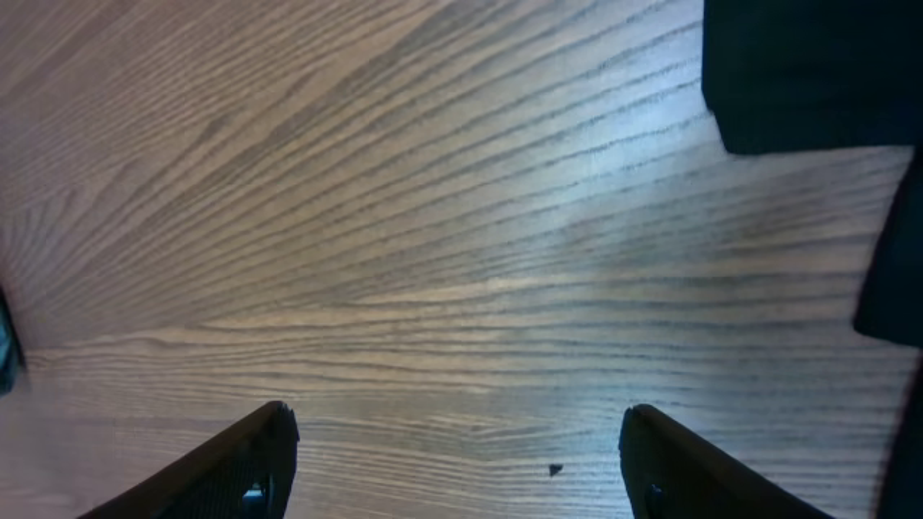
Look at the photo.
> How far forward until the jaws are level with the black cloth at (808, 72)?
0.086 m
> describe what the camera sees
A wood-grain surface with dark fabric-like pieces along the right side, a small dark speck near the bottom, a bit of a dark teal object at the left edge, and two black gripper fingers at the bottom.
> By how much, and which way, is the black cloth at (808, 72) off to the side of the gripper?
Right by 0.110 m
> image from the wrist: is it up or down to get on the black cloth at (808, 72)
Up
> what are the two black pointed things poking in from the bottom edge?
gripper fingers
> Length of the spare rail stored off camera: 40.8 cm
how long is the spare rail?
The spare rail is 40.8 cm long.
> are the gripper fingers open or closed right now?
open
